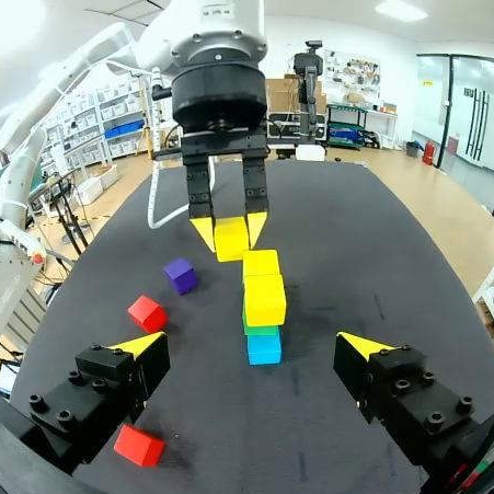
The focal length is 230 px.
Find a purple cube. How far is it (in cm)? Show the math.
Position in the image: (181, 273)
Edge pixels: (174, 260), (189, 289)
Apparent size = √((189 - 174)² + (289 - 260)²) = 33 px
True size ≈ 4.3 cm
Distance from the camera = focal length × true size / apparent size = 230 × 4.3 / 33 = 30.0 cm
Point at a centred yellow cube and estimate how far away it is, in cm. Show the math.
Position in the image: (266, 303)
Edge pixels: (263, 276), (266, 325)
Apparent size = √((266 - 263)² + (325 - 276)²) = 49 px
True size ≈ 3.9 cm
Distance from the camera = focal length × true size / apparent size = 230 × 3.9 / 49 = 18.3 cm
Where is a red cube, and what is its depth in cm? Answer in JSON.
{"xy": [147, 312], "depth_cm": 22.9}
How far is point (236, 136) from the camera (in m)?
0.184
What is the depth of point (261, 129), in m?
0.184
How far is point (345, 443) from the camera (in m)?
0.144
